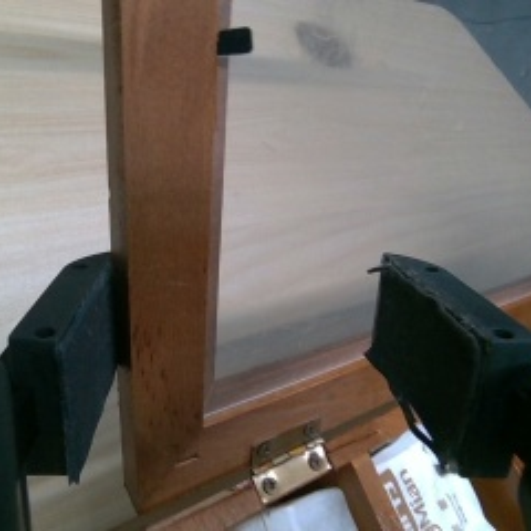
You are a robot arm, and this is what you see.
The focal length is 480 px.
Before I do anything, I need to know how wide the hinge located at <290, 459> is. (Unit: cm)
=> 1.4 cm
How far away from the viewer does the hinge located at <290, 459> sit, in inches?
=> 5.1 in
